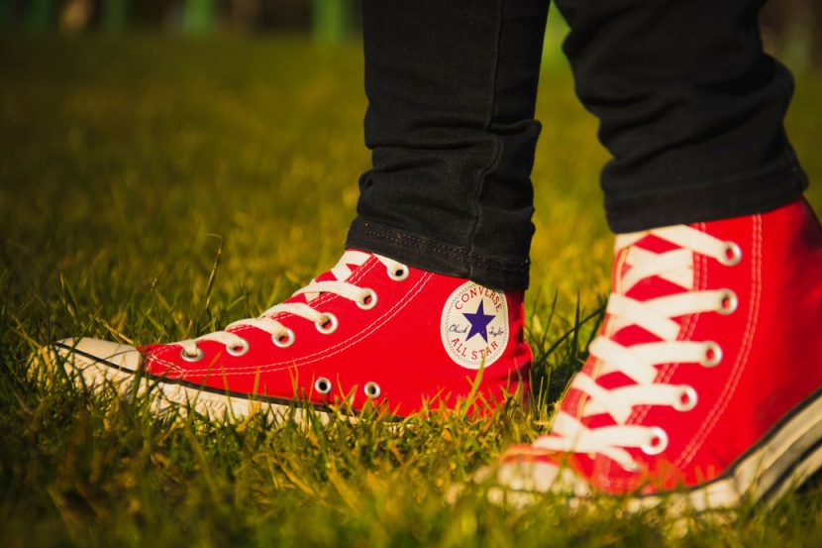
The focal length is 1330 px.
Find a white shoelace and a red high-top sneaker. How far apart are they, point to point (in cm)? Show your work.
White shoelace: pixel (645, 352), depth ≈ 67.8 cm
Red high-top sneaker: pixel (334, 346), depth ≈ 78.2 cm
Offset in the image plane ≈ 16.9 cm
Depth offset = 78.2 - 67.8 = 10.4 cm
Distance = √(offset in the image plane² + depth offset²) = √(16.9² + 10.4²) = 19.8 cm
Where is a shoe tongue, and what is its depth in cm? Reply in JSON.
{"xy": [646, 289], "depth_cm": 68.8}
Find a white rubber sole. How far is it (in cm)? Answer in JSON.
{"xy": [763, 459], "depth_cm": 67.2}
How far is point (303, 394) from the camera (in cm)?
77.4
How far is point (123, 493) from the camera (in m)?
0.668
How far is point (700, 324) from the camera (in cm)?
67.6
